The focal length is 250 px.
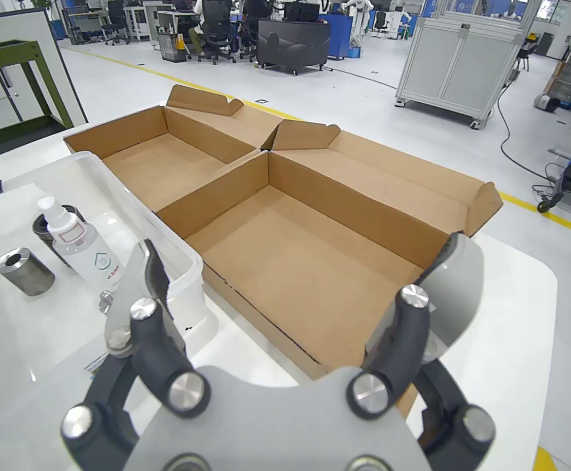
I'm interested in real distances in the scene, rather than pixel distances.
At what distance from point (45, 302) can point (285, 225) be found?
0.33 metres

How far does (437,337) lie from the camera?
86mm

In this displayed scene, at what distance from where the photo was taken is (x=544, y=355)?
0.26 metres

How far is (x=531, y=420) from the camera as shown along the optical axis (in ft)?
0.72

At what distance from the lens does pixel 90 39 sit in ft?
14.47

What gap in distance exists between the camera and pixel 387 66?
4.45 metres

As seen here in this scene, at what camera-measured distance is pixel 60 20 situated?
404.2 centimetres

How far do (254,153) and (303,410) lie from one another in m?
0.40

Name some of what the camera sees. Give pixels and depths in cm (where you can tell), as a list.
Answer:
- clear plastic tray (188, 271)
- white table (513, 290): 32.5 cm
- bare steel cylinder (26, 273): 28.1 cm
- small white spray bottle (80, 249): 24.1 cm

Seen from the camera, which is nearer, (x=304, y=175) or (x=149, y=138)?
(x=304, y=175)

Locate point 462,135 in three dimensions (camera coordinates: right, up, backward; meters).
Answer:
(1.712, 0.967, -2.228)

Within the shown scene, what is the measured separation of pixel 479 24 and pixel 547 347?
304.0 centimetres

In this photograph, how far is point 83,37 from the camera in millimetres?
4315

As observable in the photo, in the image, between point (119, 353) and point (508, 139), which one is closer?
point (119, 353)

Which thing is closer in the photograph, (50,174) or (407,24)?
(50,174)

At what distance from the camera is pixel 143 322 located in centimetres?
7.9

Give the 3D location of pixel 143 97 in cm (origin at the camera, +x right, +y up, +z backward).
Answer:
(-150.8, 144.6, -248.3)

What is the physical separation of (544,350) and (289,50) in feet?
13.09
